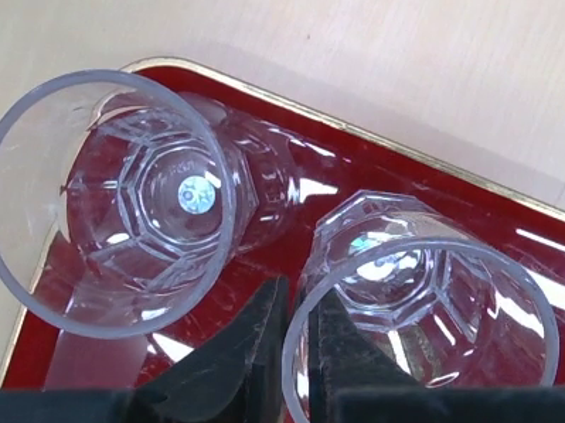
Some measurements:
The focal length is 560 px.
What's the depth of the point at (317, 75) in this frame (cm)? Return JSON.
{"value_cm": 19.7}
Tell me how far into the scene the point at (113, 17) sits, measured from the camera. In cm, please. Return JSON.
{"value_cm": 20.7}
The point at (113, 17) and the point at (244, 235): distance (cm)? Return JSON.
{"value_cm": 9.2}
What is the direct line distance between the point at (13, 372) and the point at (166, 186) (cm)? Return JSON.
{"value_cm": 9.0}
